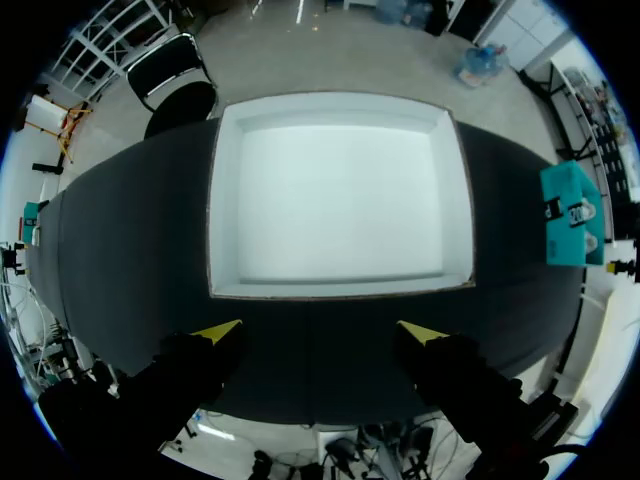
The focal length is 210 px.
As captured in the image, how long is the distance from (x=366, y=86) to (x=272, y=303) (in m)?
0.585

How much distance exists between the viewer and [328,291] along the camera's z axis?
0.931ft

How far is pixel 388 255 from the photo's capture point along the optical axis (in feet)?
1.144

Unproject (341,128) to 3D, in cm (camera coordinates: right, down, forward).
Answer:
(3.8, -21.7, 34.9)

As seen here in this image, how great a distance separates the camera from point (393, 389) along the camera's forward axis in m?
0.349

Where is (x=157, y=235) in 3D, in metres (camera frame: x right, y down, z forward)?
(-0.348, -0.021, 0.352)

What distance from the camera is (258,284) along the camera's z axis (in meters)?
0.343

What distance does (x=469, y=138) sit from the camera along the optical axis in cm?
35.1

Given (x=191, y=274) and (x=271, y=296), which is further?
(x=191, y=274)

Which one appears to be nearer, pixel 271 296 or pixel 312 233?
pixel 271 296

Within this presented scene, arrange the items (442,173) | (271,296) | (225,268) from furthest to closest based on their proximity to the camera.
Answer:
(442,173) > (225,268) > (271,296)

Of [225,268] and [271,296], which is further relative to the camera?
[225,268]

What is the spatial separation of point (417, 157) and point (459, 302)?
29.8cm

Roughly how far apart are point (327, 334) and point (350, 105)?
1.235ft

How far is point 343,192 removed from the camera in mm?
350

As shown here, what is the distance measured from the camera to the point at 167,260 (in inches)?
13.83

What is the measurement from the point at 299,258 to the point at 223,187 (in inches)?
6.63

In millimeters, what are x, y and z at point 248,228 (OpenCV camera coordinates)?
(-125, -29, 350)

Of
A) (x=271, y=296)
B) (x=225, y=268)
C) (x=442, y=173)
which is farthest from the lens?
(x=442, y=173)

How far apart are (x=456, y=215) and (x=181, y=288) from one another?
0.524 metres

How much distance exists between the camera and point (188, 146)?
0.352 metres

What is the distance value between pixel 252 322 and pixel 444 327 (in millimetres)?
372

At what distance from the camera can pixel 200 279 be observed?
0.351 m
